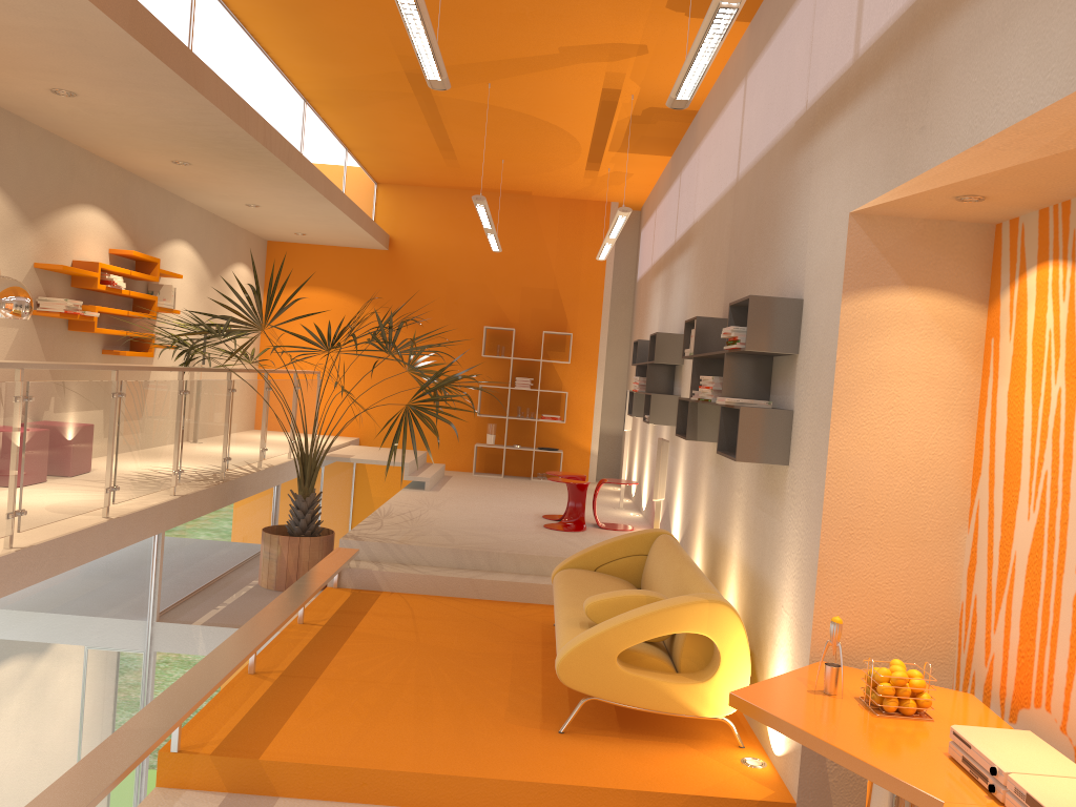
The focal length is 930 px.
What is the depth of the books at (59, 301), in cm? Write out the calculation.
Endpoints: (36, 300), (82, 302)
Physical size ≈ 35.7 cm
Apparent size = √((82 - 36)² + (302 - 300)²) = 46 px
Depth = focal length × physical size / apparent size = 930 × 35.7 / 46 = 721.8 cm
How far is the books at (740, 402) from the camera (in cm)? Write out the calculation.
Endpoints: (716, 400), (772, 404)
Physical size ≈ 28.0 cm
Apparent size = √((772 - 716)² + (404 - 400)²) = 56 px
Depth = focal length × physical size / apparent size = 930 × 28.0 / 56 = 465.0 cm
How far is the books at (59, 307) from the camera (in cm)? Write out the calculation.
Endpoints: (37, 306), (81, 306)
Physical size ≈ 34.3 cm
Apparent size = 81 - 37 = 44 px
Depth = focal length × physical size / apparent size = 930 × 34.3 / 44 = 725.0 cm
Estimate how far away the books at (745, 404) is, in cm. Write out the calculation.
Endpoints: (722, 401), (771, 405)
Physical size ≈ 24.4 cm
Apparent size = √((771 - 722)² + (405 - 401)²) = 49 px
Depth = focal length × physical size / apparent size = 930 × 24.4 / 49 = 463.1 cm
